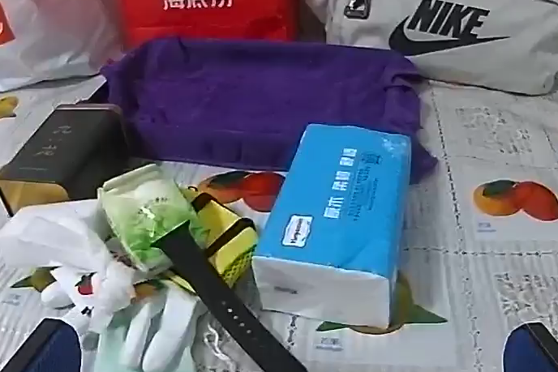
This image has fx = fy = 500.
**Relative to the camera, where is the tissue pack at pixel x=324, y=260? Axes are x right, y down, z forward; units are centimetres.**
(2.0, 4.8, 30.1)

